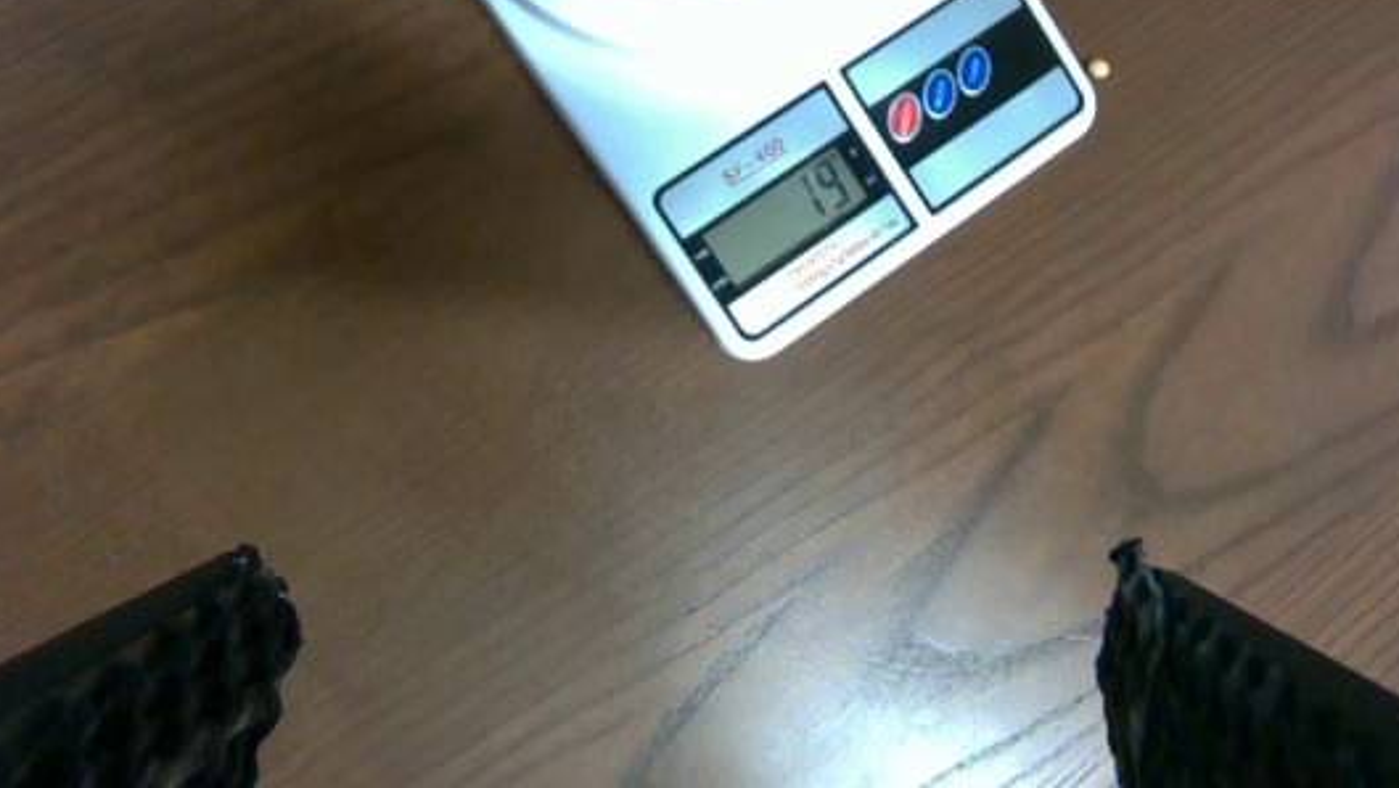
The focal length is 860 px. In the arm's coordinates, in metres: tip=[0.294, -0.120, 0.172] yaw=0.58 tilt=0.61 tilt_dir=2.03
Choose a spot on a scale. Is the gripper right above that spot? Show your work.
Scale: pixel (813, 104)
Where the gripper would land: (653, 505)
Error right in the picture ≈ 0.047 m
Error up in the picture ≈ 0.125 m
Picture right, in the arm's axes = (cos(yaw), sin(yaw)) = (cos(0.58), sin(0.58)) = (0.836, 0.548)
Picture up, in the arm's axes = (-sin(yaw), cos(yaw)) = (-0.548, 0.836)
Move = error right × picture right + error up × picture up = 0.047 × (0.836, 0.548) + 0.125 × (-0.548, 0.836) = (-0.029, 0.130) m
Goal = tip + move = (0.294, -0.120) + (-0.029, 0.130) = (0.265, 0.010) m
Length of the move = √((-0.029)² + 0.130²) = 0.133 m
Lined up (within 0.02 m)? 0.133 ≥ 0.02, so no
